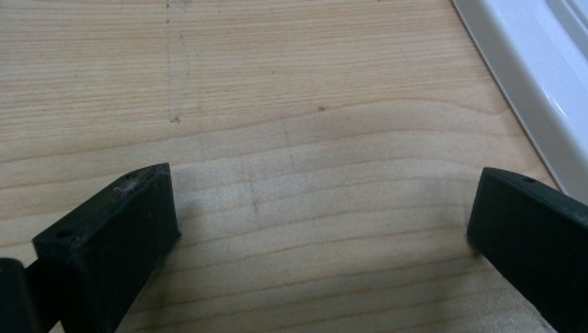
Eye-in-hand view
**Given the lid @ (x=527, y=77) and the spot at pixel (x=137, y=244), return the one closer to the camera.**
The spot at pixel (x=137, y=244).

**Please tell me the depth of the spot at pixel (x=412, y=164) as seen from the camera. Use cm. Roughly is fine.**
11 cm.

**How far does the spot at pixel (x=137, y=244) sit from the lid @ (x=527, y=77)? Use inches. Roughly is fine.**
6 in.

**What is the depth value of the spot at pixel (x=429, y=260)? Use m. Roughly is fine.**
0.09 m.

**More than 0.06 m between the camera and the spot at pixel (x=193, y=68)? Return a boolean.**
True

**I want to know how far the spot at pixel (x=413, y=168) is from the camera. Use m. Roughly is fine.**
0.10 m.

